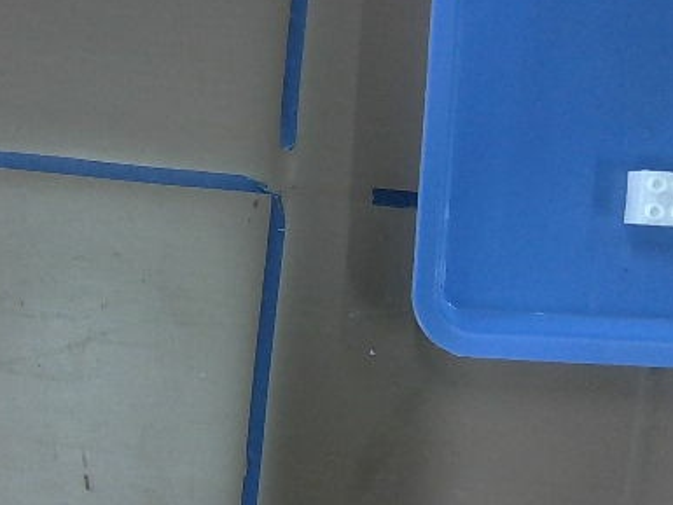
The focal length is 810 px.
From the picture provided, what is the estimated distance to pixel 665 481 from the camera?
53.2 cm

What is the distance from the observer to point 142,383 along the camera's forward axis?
495 millimetres

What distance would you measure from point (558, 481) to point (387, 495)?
10.9 centimetres

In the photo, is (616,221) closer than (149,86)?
No

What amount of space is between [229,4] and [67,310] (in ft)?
0.692

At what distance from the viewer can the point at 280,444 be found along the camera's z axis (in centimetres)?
50.6

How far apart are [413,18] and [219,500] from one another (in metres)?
0.321

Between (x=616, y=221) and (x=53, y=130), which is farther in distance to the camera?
(x=616, y=221)

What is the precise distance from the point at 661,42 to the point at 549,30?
69 mm

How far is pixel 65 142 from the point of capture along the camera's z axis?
1.577ft

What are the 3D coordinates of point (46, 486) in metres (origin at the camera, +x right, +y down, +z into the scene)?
(-0.181, 0.147, 0.493)

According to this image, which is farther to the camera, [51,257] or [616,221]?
[616,221]

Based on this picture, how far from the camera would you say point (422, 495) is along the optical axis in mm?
517

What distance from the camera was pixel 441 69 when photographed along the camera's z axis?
46.8 centimetres

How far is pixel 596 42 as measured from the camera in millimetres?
509

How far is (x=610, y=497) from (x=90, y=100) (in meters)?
0.409

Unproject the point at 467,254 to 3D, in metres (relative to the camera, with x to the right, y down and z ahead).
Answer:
(0.080, 0.001, 0.510)

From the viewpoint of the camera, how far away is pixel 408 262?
507 mm

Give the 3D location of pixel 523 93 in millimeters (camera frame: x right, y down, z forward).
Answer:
(113, -97, 507)

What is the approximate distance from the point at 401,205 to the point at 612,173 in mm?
132

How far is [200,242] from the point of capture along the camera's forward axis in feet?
1.616
